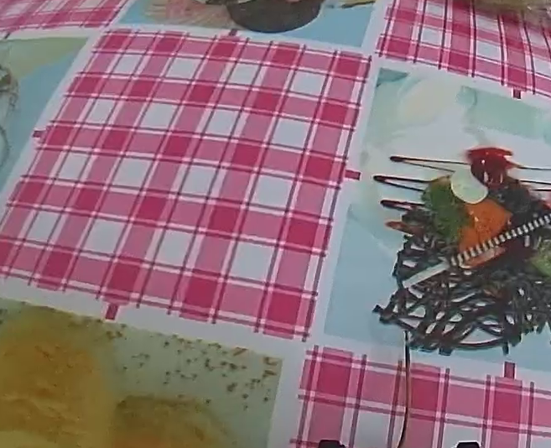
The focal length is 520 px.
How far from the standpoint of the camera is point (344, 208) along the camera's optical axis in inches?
6.65

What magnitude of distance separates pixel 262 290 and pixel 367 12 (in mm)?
145

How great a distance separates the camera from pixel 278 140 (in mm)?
184

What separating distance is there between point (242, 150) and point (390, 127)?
5.5 cm

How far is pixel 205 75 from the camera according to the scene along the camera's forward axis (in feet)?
0.67

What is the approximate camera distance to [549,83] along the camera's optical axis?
201 mm

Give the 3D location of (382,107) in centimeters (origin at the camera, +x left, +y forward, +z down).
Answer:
(-3.9, 19.2, -4.5)

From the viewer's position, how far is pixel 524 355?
14.0 cm

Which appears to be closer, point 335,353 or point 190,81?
point 335,353

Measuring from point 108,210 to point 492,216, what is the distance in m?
0.13

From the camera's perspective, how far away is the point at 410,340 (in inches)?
5.70

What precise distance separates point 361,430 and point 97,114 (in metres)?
0.15

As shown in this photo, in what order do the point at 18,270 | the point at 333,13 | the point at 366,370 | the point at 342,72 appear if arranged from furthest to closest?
the point at 333,13 > the point at 342,72 > the point at 18,270 > the point at 366,370

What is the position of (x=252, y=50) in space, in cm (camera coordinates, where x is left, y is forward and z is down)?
(1.2, 21.0, -7.3)

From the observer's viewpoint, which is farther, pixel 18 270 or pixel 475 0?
pixel 475 0

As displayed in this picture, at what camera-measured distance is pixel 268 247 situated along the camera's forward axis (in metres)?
0.16

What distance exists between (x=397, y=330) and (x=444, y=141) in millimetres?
77

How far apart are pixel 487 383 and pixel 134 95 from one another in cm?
16.8

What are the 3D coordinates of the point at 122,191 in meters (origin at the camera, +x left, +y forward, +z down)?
(0.054, 0.176, -0.013)

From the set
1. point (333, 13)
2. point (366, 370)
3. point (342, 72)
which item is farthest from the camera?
point (333, 13)

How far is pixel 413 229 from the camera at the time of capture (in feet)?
0.54

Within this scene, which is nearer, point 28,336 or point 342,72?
point 28,336

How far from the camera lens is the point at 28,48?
224 millimetres
